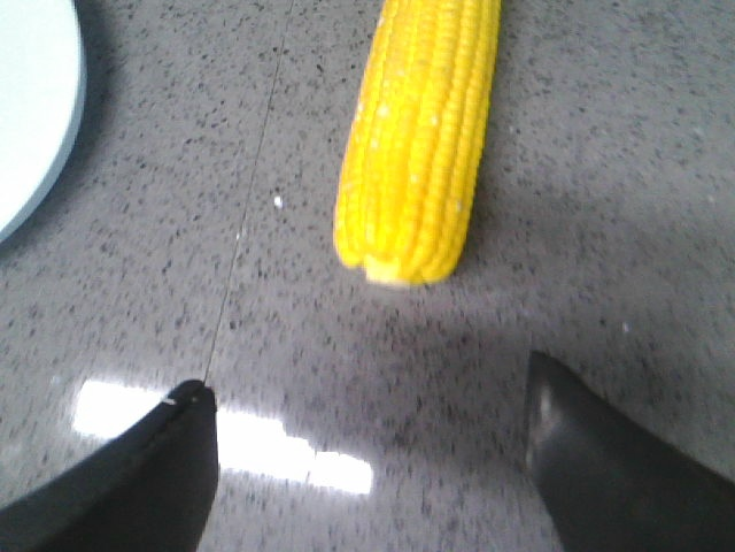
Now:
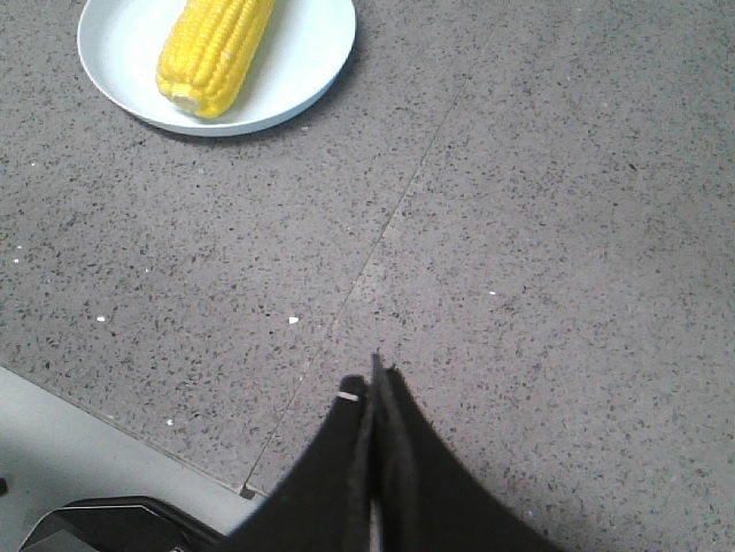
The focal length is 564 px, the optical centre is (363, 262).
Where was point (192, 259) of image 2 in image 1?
out of view
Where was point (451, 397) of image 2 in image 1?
out of view
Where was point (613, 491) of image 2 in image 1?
out of view
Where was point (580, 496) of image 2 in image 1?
out of view
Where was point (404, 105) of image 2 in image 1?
[197, 132]
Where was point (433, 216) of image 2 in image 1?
[273, 317]
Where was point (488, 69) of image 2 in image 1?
[310, 26]
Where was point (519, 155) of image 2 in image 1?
hidden
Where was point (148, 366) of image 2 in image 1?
out of view
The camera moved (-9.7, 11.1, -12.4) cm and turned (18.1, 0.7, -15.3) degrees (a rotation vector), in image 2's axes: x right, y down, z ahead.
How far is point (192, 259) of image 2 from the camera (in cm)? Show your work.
In image 1: out of view, so can't triangulate
Depth ≈ 32.4 cm
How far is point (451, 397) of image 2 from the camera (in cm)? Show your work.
In image 1: out of view, so can't triangulate
Depth ≈ 29.3 cm
